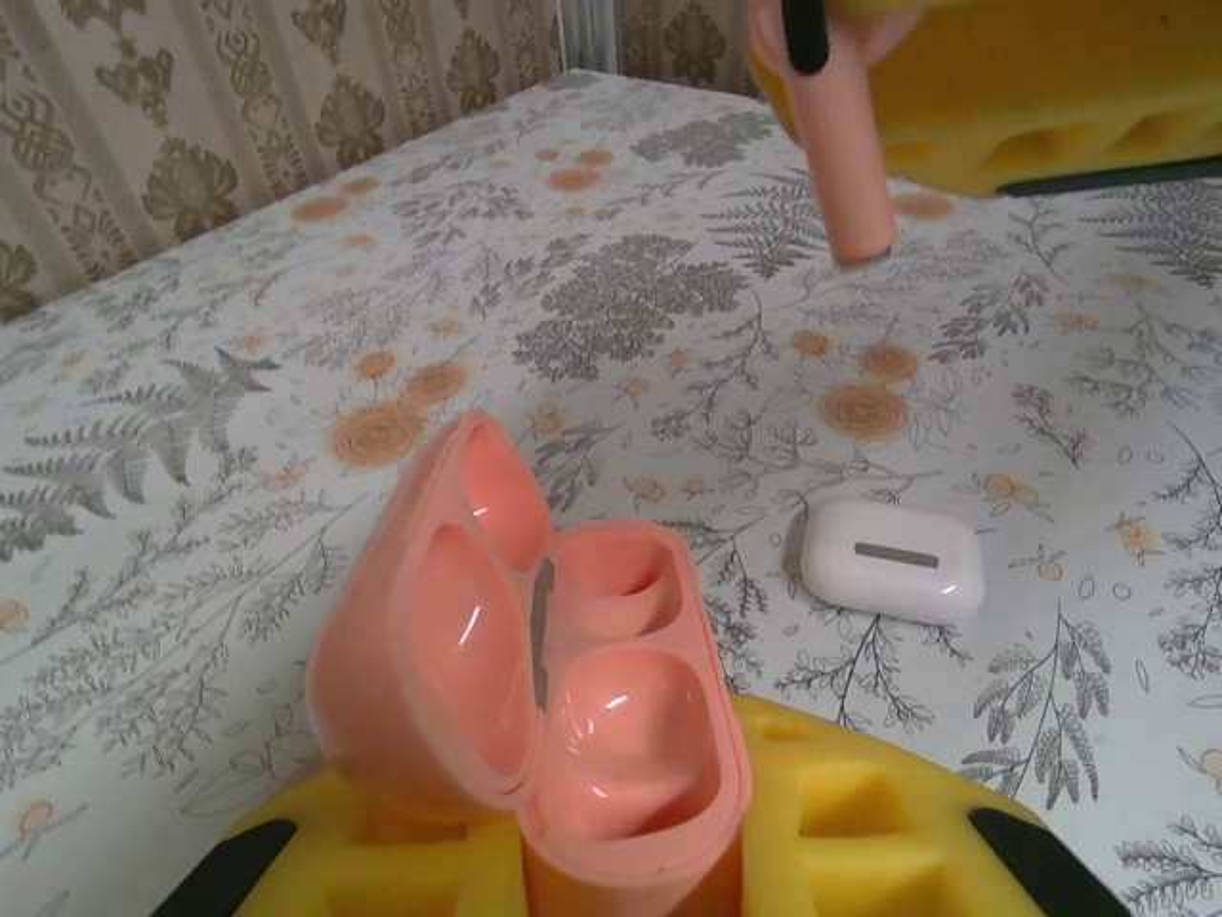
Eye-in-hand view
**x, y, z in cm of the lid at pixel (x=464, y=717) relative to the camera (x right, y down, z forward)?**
(-1.4, 2.3, 6.7)

